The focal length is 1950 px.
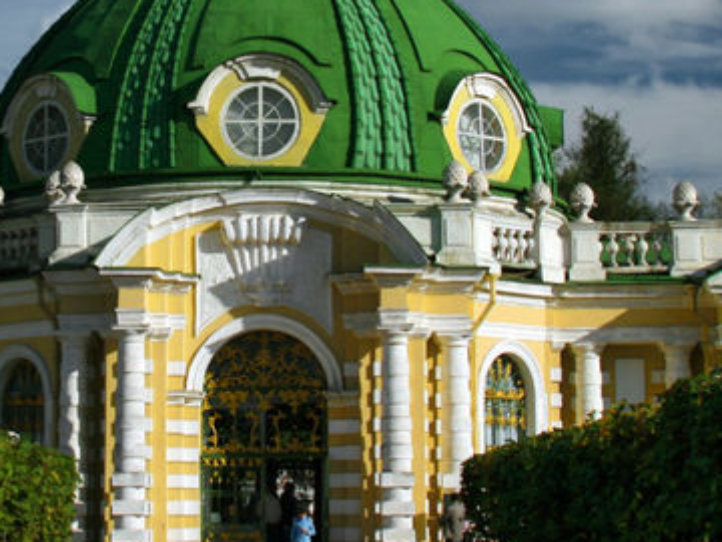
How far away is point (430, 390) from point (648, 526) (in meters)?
19.4

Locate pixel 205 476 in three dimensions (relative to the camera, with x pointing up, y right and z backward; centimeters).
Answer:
(-347, -263, -3318)

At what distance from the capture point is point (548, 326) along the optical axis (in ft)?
117

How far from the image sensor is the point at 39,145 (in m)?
36.3

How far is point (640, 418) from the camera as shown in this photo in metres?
14.6

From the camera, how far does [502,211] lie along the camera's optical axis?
116 feet

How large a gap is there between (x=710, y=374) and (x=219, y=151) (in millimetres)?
22440

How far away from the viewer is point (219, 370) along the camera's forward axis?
33043 mm

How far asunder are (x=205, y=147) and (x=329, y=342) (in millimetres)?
4508

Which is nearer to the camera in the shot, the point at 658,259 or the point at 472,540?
the point at 472,540

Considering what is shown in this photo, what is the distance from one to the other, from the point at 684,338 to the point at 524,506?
16.6 metres

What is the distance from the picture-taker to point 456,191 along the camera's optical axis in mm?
33535

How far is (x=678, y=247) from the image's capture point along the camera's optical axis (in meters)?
36.1

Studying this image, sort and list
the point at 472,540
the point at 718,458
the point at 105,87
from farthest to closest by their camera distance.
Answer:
the point at 105,87, the point at 472,540, the point at 718,458

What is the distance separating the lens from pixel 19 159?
36.6m

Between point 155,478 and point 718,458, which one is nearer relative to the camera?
point 718,458

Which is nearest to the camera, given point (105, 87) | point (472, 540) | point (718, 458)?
point (718, 458)

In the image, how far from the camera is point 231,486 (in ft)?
109

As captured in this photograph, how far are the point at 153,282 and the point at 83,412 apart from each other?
2720 mm

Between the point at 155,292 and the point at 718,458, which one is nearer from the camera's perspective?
the point at 718,458

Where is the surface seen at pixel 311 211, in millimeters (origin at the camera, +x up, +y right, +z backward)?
(978, -813, -32284)

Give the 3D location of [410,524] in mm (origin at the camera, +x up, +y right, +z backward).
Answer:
(-4067, 781, -31799)

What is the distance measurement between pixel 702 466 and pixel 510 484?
957cm
